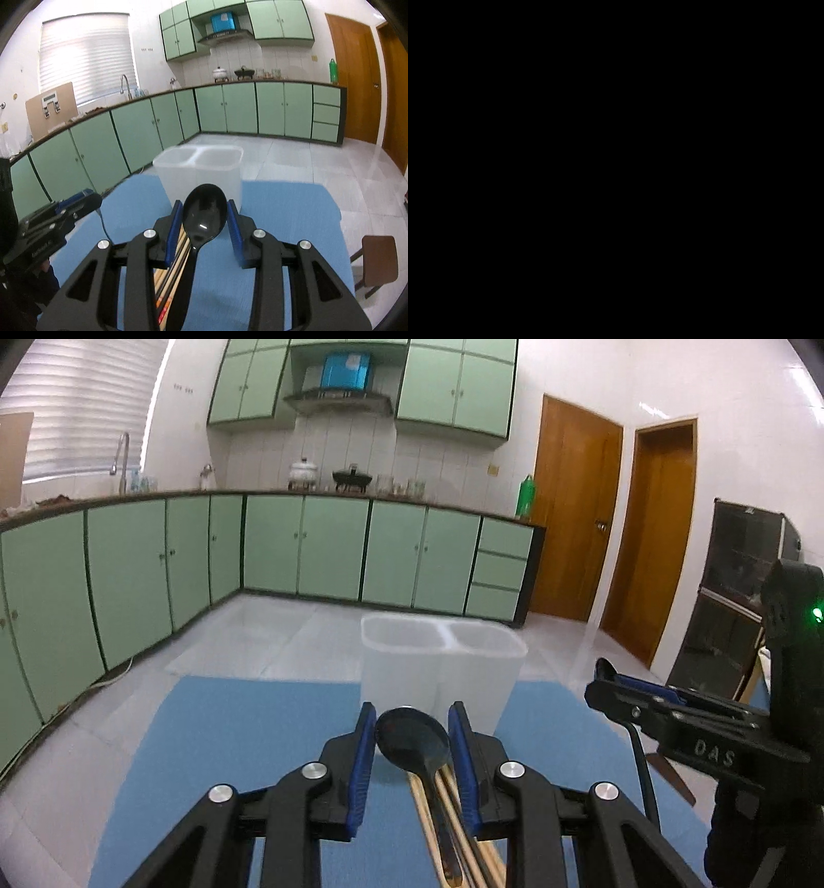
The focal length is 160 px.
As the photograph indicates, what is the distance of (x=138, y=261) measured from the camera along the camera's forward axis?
0.185 ft

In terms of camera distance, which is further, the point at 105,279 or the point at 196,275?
the point at 196,275

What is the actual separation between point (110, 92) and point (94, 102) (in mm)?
258

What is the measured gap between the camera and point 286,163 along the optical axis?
1.32 meters

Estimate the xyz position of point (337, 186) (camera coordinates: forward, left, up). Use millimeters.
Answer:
(907, -1055, -161)

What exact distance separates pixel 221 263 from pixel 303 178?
3.921ft

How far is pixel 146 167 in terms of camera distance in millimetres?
1669

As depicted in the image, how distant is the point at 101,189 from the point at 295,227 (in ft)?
4.93

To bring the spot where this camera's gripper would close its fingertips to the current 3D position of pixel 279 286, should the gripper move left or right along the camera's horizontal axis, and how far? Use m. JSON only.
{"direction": "right", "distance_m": 0.028}

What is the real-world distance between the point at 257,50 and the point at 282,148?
153.6 centimetres

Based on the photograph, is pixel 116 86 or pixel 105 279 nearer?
pixel 105 279

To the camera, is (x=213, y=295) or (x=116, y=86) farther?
(x=116, y=86)

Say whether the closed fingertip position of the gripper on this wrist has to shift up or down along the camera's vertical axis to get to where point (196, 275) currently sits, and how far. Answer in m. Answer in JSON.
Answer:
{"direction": "down", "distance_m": 0.124}

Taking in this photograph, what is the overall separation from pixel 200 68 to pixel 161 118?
1419 millimetres

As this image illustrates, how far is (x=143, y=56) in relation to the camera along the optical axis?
1791 millimetres

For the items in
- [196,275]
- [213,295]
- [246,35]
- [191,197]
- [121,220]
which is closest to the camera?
[191,197]

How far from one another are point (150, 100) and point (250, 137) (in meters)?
1.35

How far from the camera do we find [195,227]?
0.333 feet

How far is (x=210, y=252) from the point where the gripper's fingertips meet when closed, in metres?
0.14

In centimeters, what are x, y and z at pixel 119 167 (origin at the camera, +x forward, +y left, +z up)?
(136.0, 83.0, -1.7)

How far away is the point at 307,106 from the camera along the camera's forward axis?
144.0 cm

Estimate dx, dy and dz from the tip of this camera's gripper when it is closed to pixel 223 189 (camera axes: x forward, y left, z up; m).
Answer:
(0.099, -0.026, 0.002)

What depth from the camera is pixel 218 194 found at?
11.2cm

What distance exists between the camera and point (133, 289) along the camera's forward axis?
4.1cm

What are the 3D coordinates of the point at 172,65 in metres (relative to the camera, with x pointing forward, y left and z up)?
(2.294, 0.569, 1.783)

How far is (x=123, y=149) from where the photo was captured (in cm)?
136.6

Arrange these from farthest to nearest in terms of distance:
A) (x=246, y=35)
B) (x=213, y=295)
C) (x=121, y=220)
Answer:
(x=246, y=35) > (x=121, y=220) > (x=213, y=295)
